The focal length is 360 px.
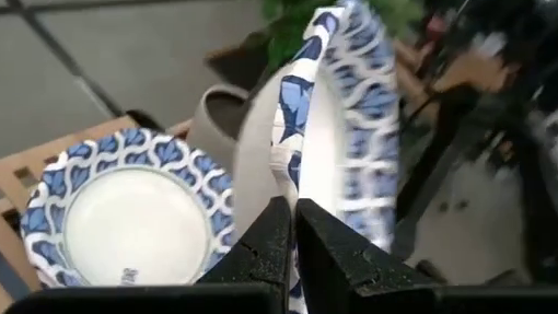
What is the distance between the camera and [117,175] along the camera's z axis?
31.8 cm

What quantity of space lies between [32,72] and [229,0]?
92.41 inches

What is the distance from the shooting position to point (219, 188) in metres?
0.360

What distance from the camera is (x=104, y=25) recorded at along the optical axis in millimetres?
2133

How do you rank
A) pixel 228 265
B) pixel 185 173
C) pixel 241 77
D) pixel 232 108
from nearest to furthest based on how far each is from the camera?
pixel 228 265 < pixel 185 173 < pixel 232 108 < pixel 241 77

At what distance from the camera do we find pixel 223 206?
35.2 centimetres

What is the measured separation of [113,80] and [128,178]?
1814 mm

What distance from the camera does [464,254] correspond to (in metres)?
2.726

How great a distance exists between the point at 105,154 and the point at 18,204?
0.079 metres

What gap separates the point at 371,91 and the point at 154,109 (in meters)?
1.923

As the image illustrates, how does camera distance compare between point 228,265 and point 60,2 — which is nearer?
point 228,265

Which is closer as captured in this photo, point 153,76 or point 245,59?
point 153,76

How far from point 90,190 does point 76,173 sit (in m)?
0.024

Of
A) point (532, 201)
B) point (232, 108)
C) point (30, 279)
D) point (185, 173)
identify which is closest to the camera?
point (30, 279)

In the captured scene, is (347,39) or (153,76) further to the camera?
(153,76)

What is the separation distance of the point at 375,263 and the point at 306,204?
36mm

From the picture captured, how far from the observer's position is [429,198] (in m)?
0.602

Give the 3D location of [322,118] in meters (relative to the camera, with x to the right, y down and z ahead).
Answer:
(0.022, -0.020, 0.186)

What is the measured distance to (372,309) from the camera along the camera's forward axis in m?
0.052

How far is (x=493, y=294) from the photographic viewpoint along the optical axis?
36 millimetres

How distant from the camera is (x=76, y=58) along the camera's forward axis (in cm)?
182.9

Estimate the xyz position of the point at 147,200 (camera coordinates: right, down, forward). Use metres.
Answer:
(-0.125, 0.041, 0.329)

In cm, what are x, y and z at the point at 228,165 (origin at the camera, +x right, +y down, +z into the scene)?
(-8.3, 1.4, 56.8)
